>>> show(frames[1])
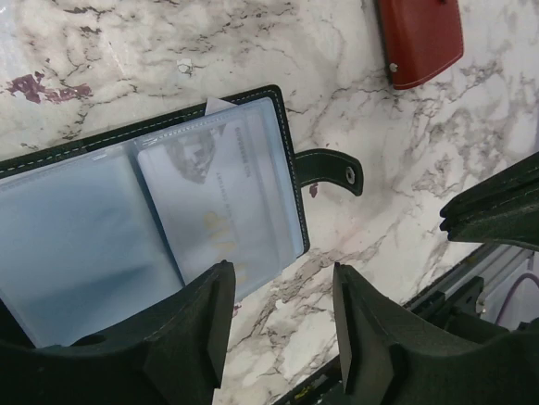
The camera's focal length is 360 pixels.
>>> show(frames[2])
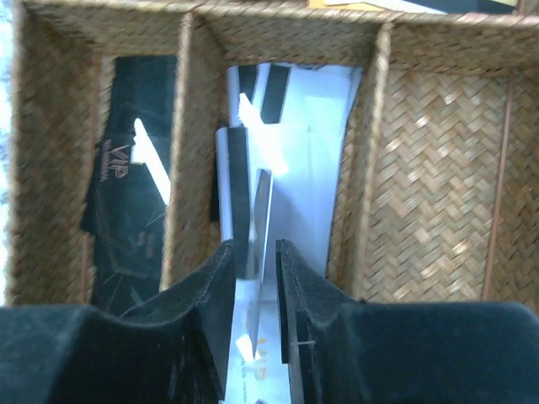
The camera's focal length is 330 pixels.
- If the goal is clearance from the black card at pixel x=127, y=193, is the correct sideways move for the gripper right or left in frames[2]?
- Right
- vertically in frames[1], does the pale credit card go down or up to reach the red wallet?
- Up
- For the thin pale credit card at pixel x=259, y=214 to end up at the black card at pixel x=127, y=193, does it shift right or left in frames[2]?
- Left
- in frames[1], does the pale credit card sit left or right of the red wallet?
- Left
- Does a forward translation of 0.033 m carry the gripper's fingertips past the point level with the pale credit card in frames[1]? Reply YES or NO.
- NO
